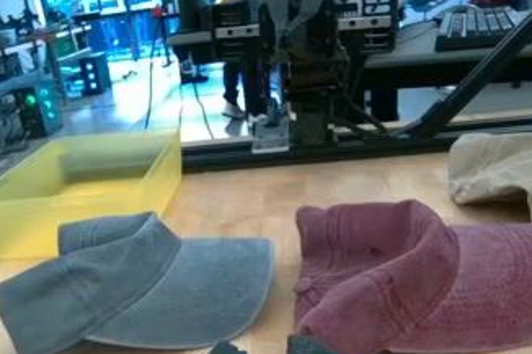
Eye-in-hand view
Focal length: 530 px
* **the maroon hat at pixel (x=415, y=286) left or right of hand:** right
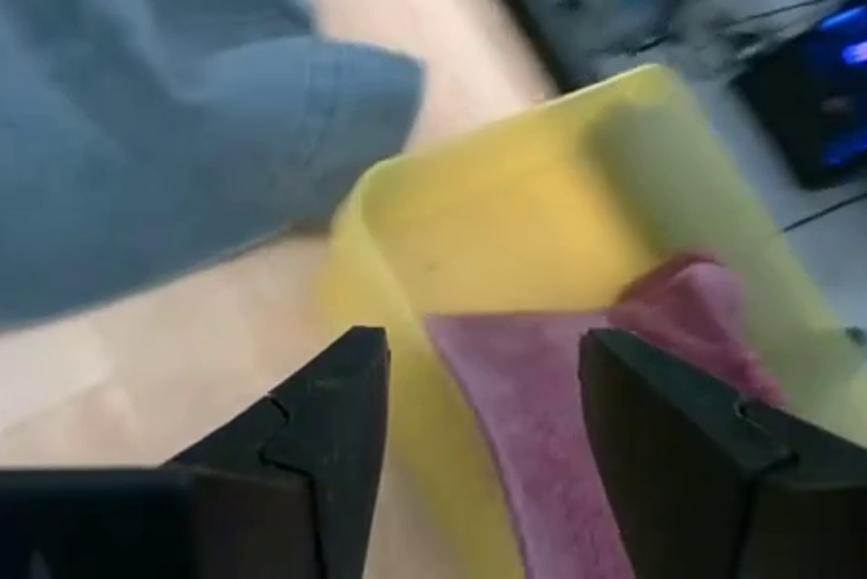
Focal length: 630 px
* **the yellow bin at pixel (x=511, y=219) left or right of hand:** right
